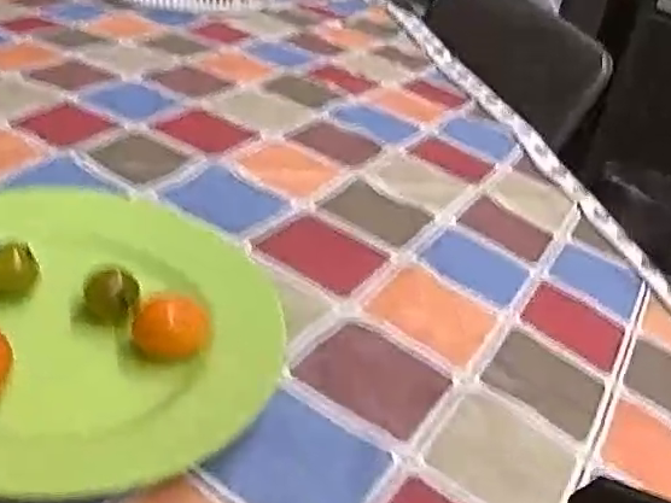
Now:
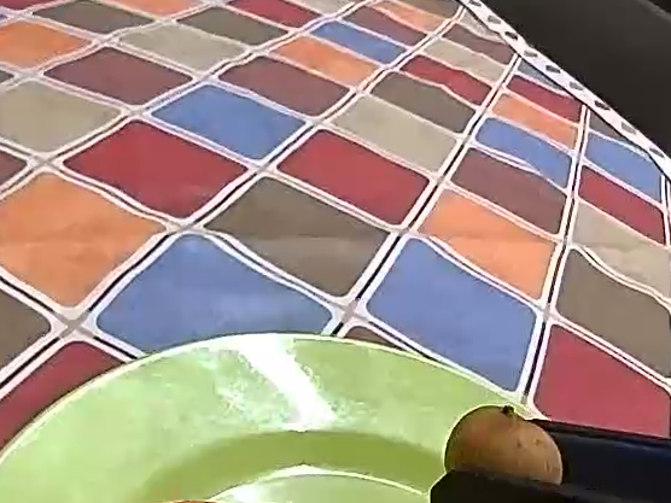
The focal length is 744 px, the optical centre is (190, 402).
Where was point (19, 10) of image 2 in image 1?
[24, 34]
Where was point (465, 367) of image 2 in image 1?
[209, 225]
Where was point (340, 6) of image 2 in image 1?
[283, 31]
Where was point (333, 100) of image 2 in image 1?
[221, 91]
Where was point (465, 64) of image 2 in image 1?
[369, 71]
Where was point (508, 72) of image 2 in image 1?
[412, 77]
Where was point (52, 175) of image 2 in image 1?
out of view
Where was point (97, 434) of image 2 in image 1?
out of view
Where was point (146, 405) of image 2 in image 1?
out of view
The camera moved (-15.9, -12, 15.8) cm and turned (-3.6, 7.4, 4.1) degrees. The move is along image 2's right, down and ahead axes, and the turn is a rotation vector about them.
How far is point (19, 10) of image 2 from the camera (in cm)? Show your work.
In image 1: (24, 34)
Lens distortion: too large to triangulate
Estimated depth: about 46.6 cm
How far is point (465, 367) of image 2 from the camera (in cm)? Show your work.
In image 1: (209, 225)
Lens distortion: too large to triangulate
Estimated depth: about 27.2 cm
